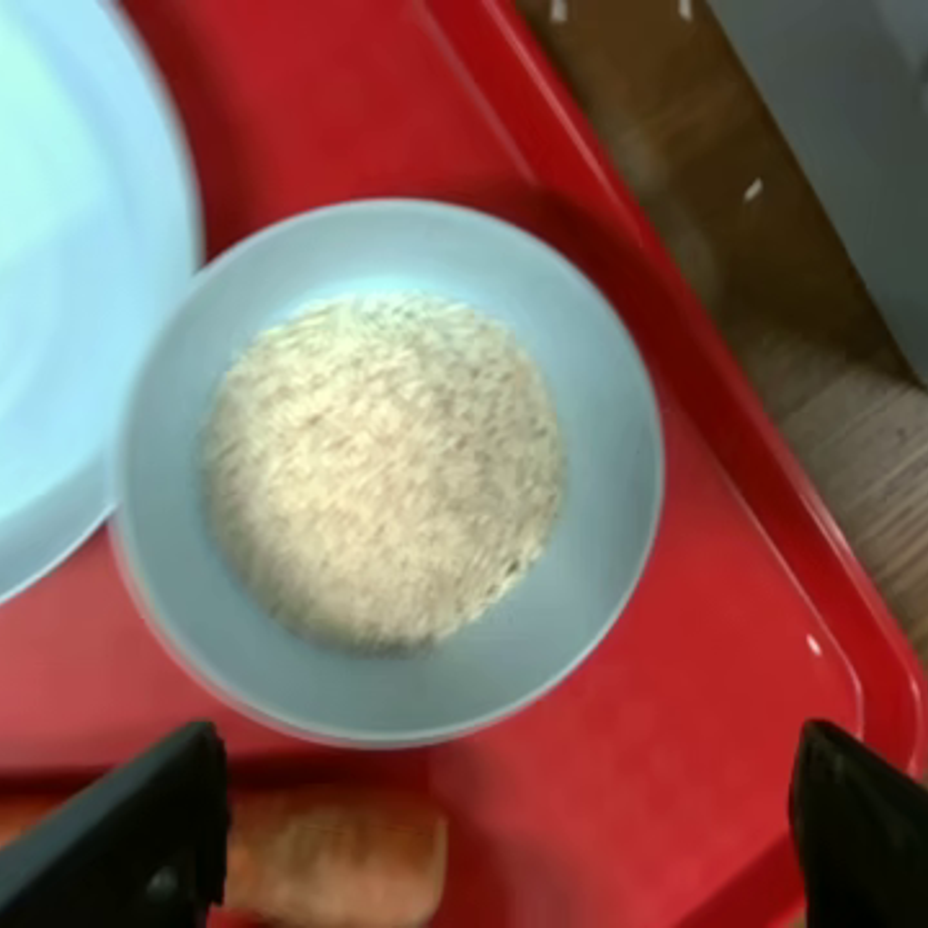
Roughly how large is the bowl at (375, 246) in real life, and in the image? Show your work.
Real size ≈ 12.2 cm
Edge pixels: (387, 202), (387, 746)
Apparent size = 746 − 202 = 544 px
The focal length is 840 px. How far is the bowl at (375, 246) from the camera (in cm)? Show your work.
Distance from the camera = focal length × real size / apparent size = 840 × 12.2 / 544 = 18.8 cm
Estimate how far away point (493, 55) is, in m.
0.21
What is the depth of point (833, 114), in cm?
22.0
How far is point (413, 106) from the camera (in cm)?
21.7
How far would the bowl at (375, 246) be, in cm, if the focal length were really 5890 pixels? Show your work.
Distance from the camera = focal length × real size / apparent size = 5890 × 12.2 / 544 = 132.1 cm
